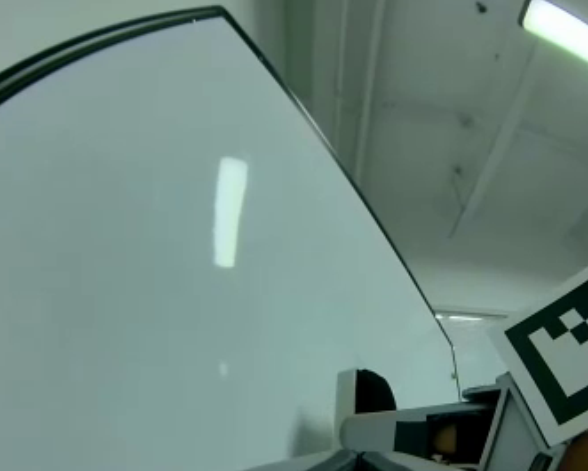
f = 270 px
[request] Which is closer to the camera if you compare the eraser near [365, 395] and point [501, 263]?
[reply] the eraser near [365, 395]
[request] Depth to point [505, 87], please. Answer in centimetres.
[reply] 175.2 cm
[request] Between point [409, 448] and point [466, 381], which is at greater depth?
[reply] point [466, 381]
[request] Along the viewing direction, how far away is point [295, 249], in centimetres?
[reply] 27.6 cm
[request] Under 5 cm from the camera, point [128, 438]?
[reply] no
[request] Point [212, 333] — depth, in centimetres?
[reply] 16.1 cm
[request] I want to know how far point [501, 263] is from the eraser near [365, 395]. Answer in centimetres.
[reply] 280.8 cm
